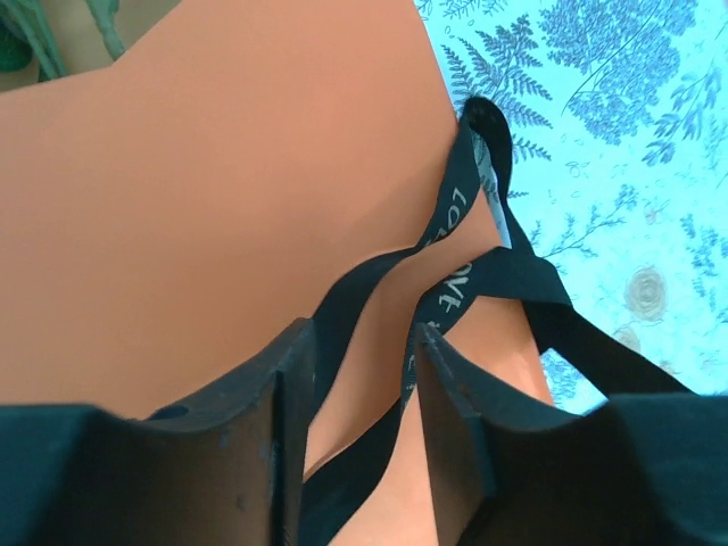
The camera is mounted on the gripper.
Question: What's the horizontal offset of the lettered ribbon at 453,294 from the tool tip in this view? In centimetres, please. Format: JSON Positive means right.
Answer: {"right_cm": 3.8}

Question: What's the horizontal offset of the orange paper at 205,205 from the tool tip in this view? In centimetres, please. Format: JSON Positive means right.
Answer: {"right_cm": -5.8}

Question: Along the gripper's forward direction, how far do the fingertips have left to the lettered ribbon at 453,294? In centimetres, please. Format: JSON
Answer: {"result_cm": 3.5}

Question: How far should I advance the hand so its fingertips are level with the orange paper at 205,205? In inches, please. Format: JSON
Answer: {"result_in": 1.6}

